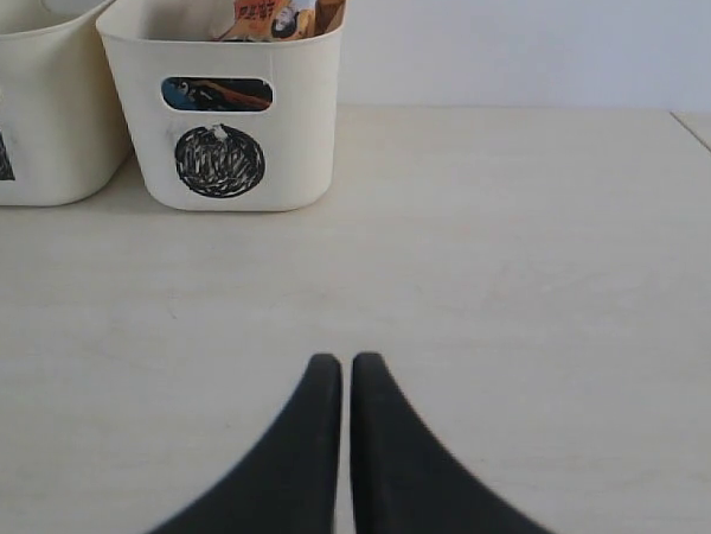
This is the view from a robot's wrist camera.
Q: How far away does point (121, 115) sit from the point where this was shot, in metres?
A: approx. 0.496 m
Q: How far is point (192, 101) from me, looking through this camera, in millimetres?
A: approx. 418 mm
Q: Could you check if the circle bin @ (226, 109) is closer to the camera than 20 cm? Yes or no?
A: no
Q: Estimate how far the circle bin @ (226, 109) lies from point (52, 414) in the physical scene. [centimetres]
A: approx. 22.9 cm
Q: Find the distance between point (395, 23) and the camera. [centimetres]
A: approx. 60.4 cm
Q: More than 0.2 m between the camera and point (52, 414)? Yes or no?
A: yes
